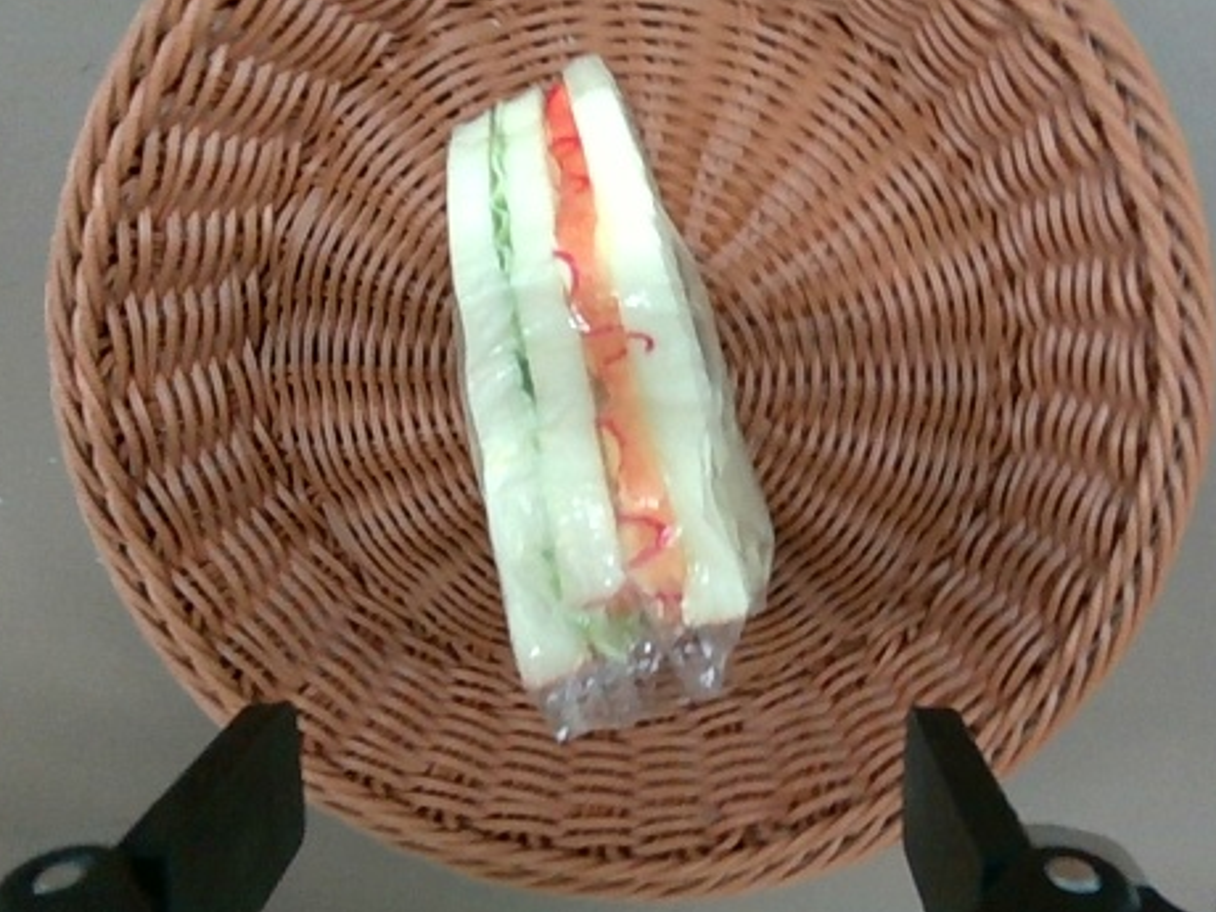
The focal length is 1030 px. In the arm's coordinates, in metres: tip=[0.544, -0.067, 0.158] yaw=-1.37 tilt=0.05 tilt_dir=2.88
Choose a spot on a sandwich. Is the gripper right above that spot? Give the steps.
Sandwich: at (601, 434)
Where the gripper would land: (624, 640)
Gap right in the picture ≈ -0.006 m
Gap up in the picture ≈ 0.035 m
Picture right, in the arm's axes = (cos(yaw), sin(yaw)) = (cos(-1.37), sin(-1.37)) = (0.199, -0.980)
Picture up, in the arm's axes = (-sin(yaw), cos(yaw)) = (0.980, 0.199)
Move = gap right * picture right + gap up * picture up = -0.006 * (0.199, -0.980) + 0.035 * (0.980, 0.199) = (0.033, 0.013) m
Goal = tip + move = (0.544, -0.067) + (0.033, 0.013) = (0.577, -0.054) m
Length of the move = sqrt(0.033^2 + 0.013^2) = 0.035 m
Lined up (within 0.02 m)? 0.035 >= 0.02, so no
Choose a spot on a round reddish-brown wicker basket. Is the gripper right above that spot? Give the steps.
Round reddish-brown wicker basket: at (1024, 144)
Where the gripper would land: (624, 640)
Gap right in the picture ≈ 0.097 m
Gap up in the picture ≈ 0.092 m
Picture right, in the arm's axes = (cos(yaw), sin(yaw)) = (cos(-1.37), sin(-1.37)) = (0.199, -0.980)
Picture up, in the arm's axes = (-sin(yaw), cos(yaw)) = (0.980, 0.199)
Move = gap right * picture right + gap up * picture up = 0.097 * (0.199, -0.980) + 0.092 * (0.980, 0.199) = (0.109, -0.077) m
Goal = tip + move = (0.544, -0.067) + (0.109, -0.077) = (0.653, -0.144) m
Length of the move = sqrt(0.109^2 + (-0.077)^2) = 0.133 m
Lined up (within 0.02 m)? 0.133 >= 0.02, so no
